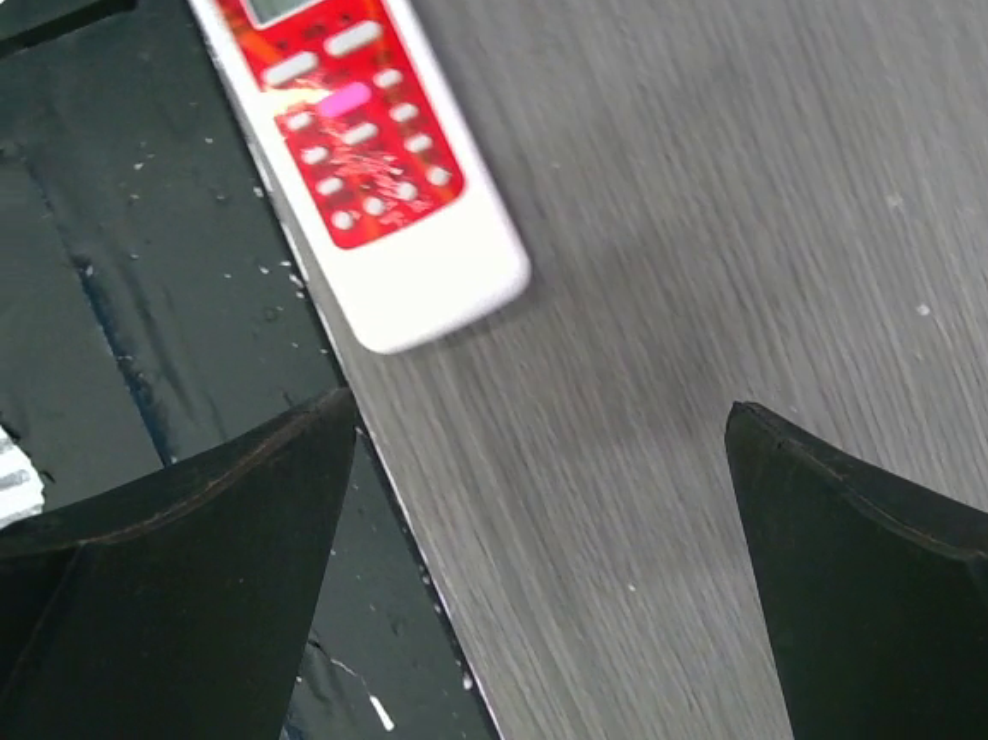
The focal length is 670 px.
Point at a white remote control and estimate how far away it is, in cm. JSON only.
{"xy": [305, 16], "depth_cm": 17.7}
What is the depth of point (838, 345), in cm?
20.3
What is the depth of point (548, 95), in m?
0.196
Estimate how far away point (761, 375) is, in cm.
20.4
